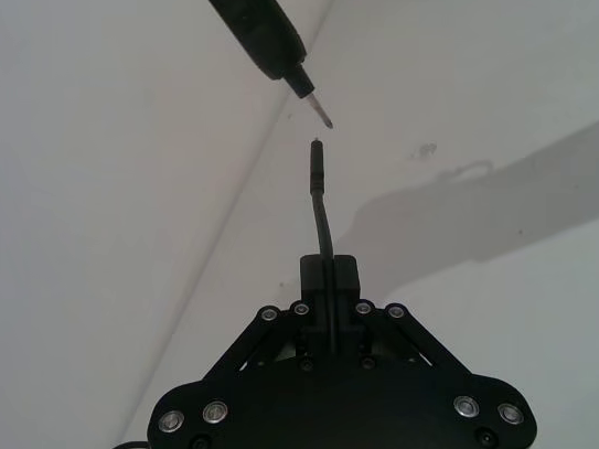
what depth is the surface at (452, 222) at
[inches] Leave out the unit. 12.7
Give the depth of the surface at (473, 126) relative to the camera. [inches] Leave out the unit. 14.0
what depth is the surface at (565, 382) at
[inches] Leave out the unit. 8.6
